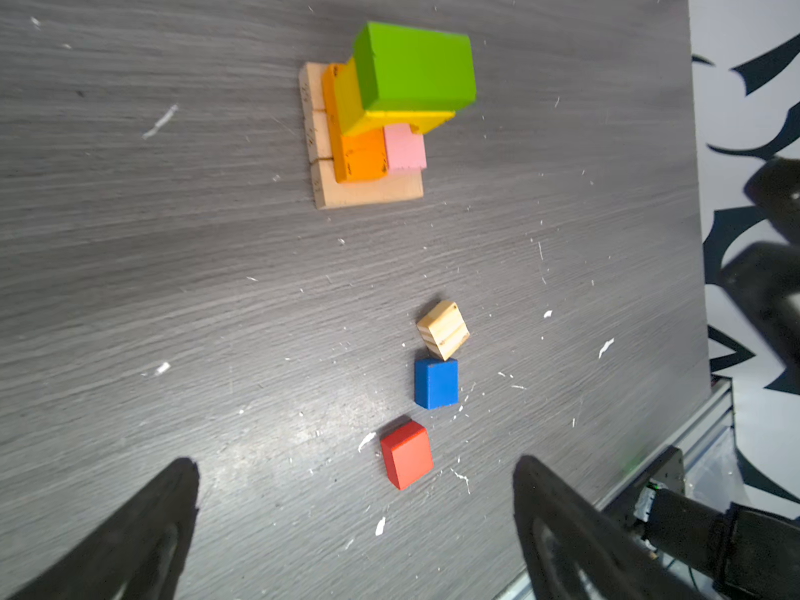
Suppose the blue square block at (437, 373) and the green block at (414, 65) were aligned directly in front of the lens, one behind the other. Which would be hidden, the blue square block at (437, 373) or the green block at (414, 65)? -> the blue square block
A helper must lay a rope straight from the camera to one object. Which requires the longest rope, the blue square block at (437, 373) or the green block at (414, 65)? -> the blue square block
